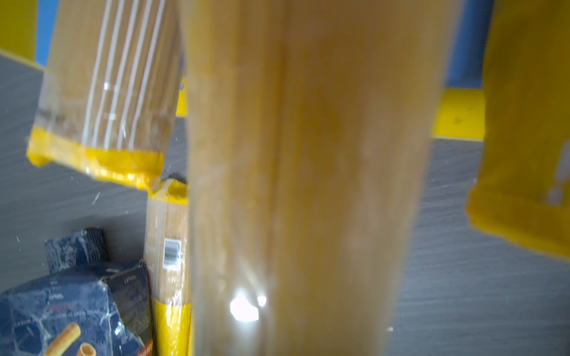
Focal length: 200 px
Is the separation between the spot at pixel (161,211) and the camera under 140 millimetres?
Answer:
No
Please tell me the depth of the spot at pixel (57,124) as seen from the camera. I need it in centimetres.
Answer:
10.8 centimetres
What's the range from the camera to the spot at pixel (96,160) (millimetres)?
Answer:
110 millimetres
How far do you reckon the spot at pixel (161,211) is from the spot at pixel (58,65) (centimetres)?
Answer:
19.1 centimetres
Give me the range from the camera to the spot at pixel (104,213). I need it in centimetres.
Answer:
32.0 centimetres
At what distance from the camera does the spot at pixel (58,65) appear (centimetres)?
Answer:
11.0 centimetres
